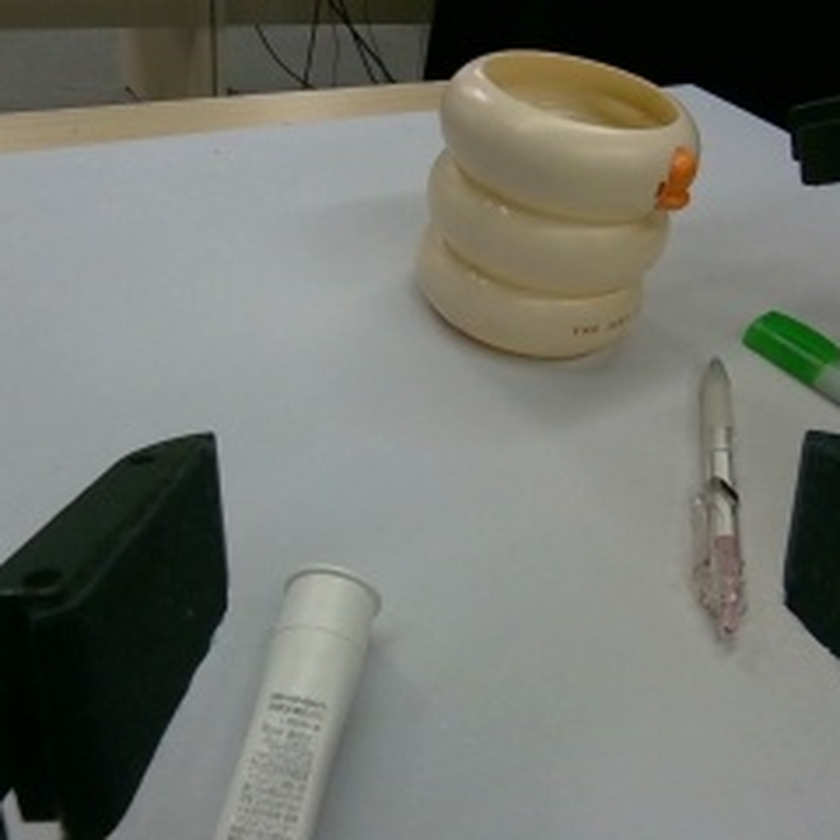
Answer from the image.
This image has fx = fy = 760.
Can you estimate how wide the cream pen holder at (568, 162) actually is?
1. 0.427 metres 2. 0.203 metres 3. 0.046 metres 4. 0.096 metres
=> 4. 0.096 metres
which one closer to camera, the cream pen holder at (568, 162) or the white tube at (330, 603)?
1. the cream pen holder 2. the white tube
=> 2. the white tube
